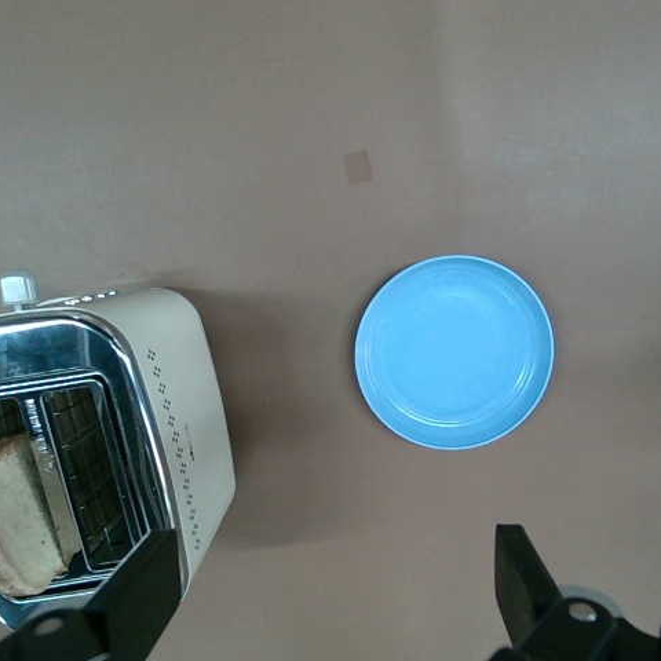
Where should a robot be, right or left of the toaster, to push it away from the side edge of the picture it's nearest?
Left

Would cropping away the left half of this picture keep the toaster in view?
No

